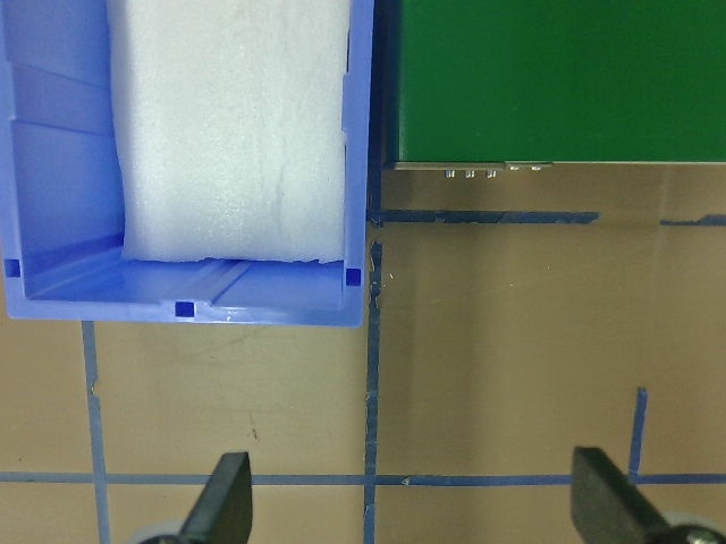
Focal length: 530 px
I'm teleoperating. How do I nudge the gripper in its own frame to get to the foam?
11.3 cm left, 16.7 cm up and 23.7 cm forward

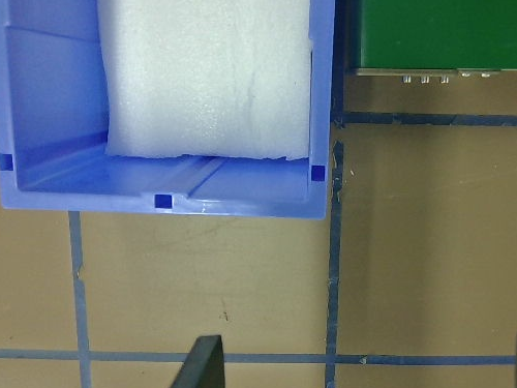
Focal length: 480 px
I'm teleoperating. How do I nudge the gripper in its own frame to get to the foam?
11.1 cm left, 16.7 cm up and 23.6 cm forward

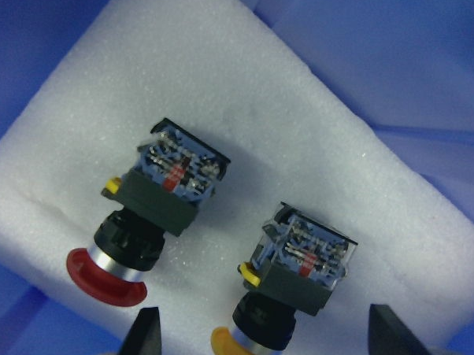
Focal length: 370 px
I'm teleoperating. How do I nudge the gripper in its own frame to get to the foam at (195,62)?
3.1 cm left, 11.4 cm up and 2.5 cm forward

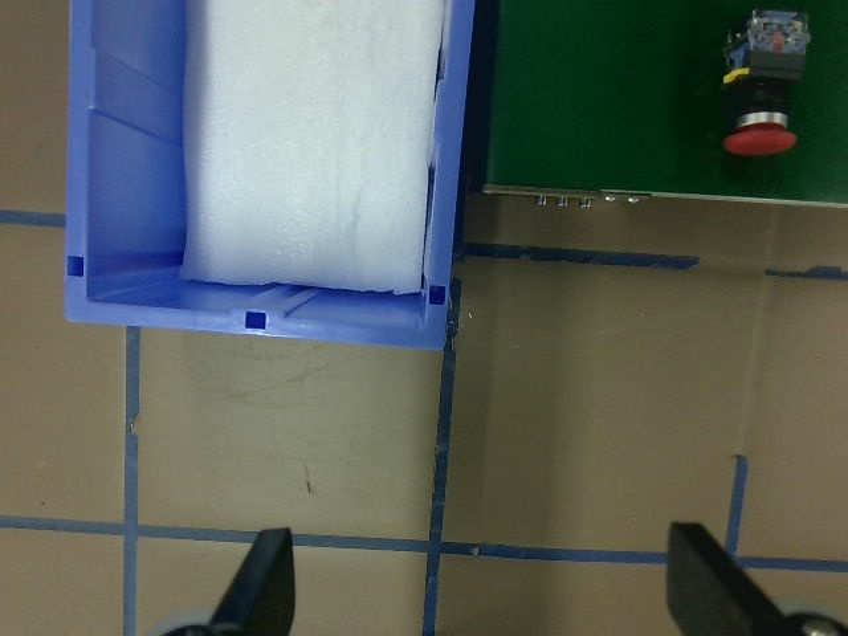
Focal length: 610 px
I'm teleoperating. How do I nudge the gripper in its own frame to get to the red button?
18.4 cm right, 14.1 cm up and 22.6 cm forward

